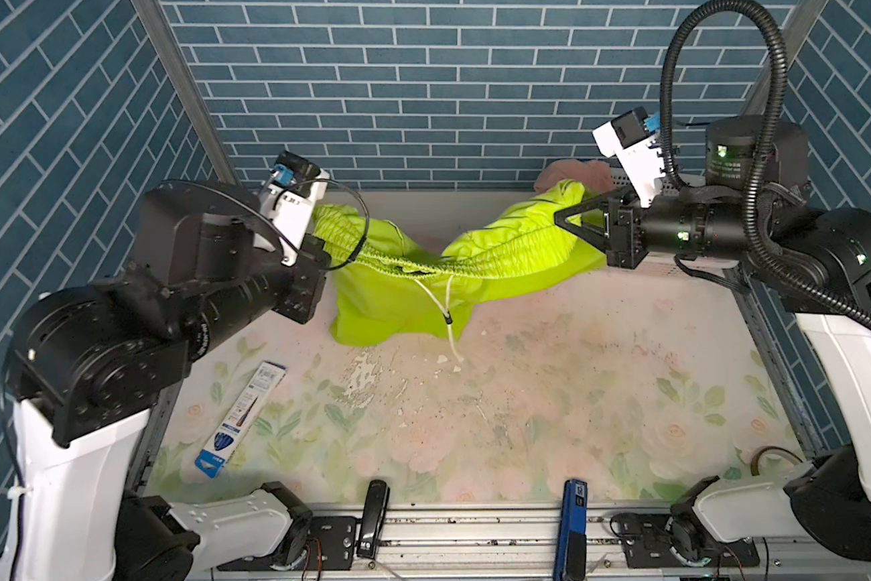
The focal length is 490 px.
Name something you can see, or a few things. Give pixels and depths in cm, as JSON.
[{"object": "blue black handheld device", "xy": [572, 537], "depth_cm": 74.1}]
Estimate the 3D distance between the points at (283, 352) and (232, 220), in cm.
71.3
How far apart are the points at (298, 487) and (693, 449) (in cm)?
67.1
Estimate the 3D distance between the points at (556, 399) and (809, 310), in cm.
58.2
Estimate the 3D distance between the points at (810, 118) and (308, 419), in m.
1.079
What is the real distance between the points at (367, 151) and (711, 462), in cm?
94.5
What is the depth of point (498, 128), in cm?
112.8
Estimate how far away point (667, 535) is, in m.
0.739
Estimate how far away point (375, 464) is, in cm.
83.7
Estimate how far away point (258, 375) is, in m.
0.921
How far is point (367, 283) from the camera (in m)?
0.684
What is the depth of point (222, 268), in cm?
34.1
